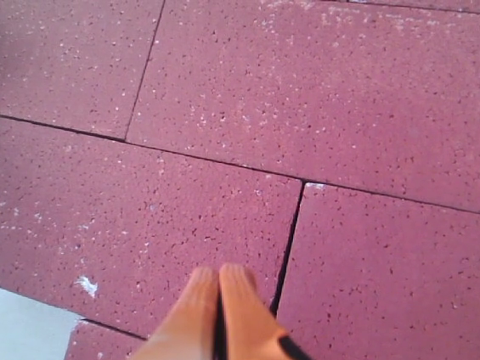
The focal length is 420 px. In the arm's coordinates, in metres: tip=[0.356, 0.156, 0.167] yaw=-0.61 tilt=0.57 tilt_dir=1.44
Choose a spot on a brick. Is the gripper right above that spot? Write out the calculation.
Brick: at (389, 300)
Where the gripper would land: (283, 270)
Gap right in the image ≈ 0.058 m
Gap up in the image ≈ -0.015 m
Image right, in the arm's axes = (cos(yaw), sin(yaw)) = (cos(-0.61), sin(-0.61)) = (0.820, -0.573)
Image up, in the arm's axes = (-sin(yaw), cos(yaw)) = (0.573, 0.820)
Move = gap right * image right + gap up * image up = 0.058 * (0.820, -0.573) + (-0.015) * (0.573, 0.820) = (0.039, -0.046) m
Goal = tip + move = (0.356, 0.156) + (0.039, -0.046) = (0.395, 0.110) m
Length of the move = sqrt(0.039^2 + (-0.046)^2) = 0.060 m
Lined up (within 0.02 m)? 0.060 >= 0.02, so no
